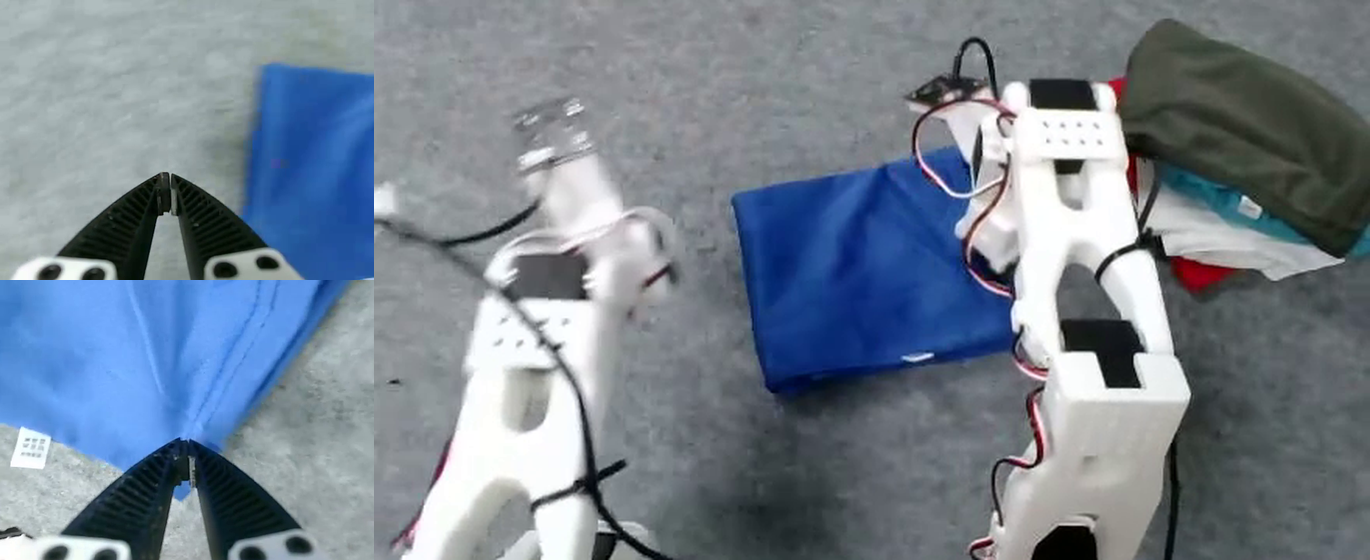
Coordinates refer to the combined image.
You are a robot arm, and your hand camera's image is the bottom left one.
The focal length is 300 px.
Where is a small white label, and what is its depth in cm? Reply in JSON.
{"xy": [30, 447], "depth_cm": 18.5}
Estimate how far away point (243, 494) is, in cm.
9.8
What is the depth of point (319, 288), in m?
0.119
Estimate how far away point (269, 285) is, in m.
0.121
